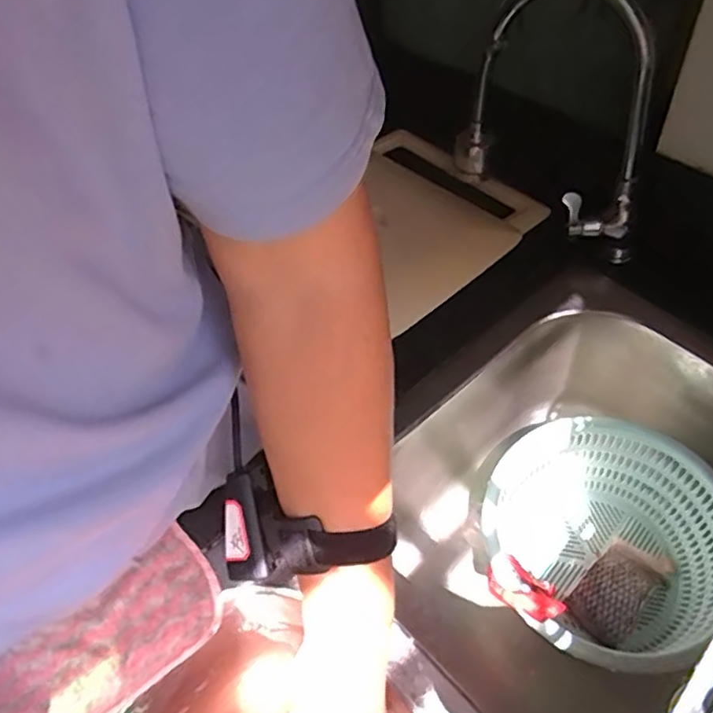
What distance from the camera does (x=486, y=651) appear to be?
0.640 metres

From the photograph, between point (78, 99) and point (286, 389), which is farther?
point (286, 389)

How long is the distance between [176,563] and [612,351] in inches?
19.86

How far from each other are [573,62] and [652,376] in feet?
1.225

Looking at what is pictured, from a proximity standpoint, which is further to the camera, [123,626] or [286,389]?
[123,626]

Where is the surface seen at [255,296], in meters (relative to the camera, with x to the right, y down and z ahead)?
(-0.052, -0.031, 0.332)

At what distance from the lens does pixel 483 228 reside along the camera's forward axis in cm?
76.6

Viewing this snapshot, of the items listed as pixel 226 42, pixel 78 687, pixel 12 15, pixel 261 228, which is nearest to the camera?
pixel 12 15

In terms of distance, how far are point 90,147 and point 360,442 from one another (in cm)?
19.6

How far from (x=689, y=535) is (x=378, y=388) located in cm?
51.2

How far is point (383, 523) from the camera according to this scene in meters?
0.368

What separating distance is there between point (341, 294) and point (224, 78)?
120 millimetres

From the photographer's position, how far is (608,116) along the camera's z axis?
2.259ft

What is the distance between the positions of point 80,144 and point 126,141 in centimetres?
1.6

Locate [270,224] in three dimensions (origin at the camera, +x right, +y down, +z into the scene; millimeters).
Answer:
(-37, -57, 275)

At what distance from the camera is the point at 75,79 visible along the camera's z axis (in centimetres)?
22.3

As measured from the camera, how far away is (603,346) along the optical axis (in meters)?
0.703

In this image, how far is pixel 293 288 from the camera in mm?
322

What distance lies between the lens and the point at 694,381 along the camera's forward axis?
639 millimetres

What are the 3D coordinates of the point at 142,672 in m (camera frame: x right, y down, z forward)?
(-0.159, 0.237, 0.483)

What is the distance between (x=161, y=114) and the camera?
0.241 m

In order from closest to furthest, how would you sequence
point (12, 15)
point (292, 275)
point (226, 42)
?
point (12, 15) → point (226, 42) → point (292, 275)

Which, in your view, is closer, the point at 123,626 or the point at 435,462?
the point at 123,626
